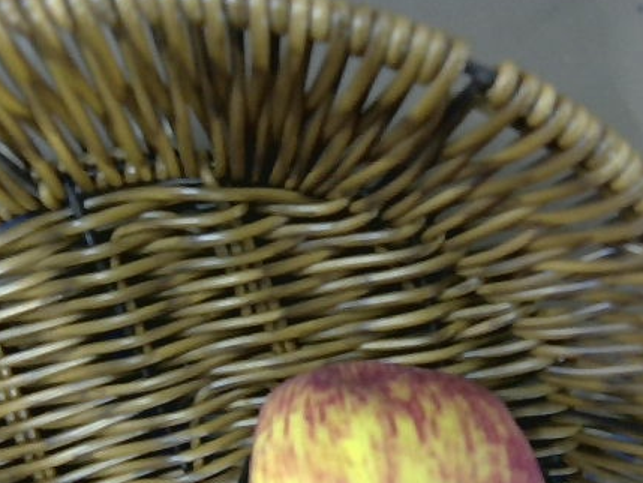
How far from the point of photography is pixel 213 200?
6.82 inches

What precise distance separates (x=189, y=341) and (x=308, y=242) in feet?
0.14

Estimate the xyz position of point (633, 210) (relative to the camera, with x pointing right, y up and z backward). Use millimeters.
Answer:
(69, 7, -153)

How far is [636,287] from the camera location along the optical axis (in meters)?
0.16

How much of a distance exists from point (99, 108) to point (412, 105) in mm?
71

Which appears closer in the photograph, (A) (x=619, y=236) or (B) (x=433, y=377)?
(B) (x=433, y=377)

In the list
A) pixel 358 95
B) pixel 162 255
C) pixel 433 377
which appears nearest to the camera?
pixel 433 377

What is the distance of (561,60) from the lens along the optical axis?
177 mm

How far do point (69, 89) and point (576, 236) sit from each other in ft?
0.39

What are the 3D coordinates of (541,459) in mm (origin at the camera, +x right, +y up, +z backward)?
(63, -63, -197)

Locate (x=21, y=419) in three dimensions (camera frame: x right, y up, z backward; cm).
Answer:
(-7.9, -4.7, -18.1)

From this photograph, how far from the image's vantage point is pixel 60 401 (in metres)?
0.18

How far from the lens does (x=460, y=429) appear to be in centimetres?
12.0

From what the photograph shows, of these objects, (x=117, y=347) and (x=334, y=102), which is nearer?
(x=334, y=102)

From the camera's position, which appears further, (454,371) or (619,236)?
(454,371)

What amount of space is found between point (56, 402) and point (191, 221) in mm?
61

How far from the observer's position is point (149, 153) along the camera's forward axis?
17.0cm

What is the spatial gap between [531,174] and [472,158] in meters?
0.01

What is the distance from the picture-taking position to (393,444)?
0.12 m

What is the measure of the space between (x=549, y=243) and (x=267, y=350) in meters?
0.08

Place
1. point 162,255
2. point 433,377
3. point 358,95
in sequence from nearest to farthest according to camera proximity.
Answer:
point 433,377 → point 358,95 → point 162,255

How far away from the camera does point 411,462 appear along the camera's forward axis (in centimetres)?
11.2

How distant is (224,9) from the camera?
134mm
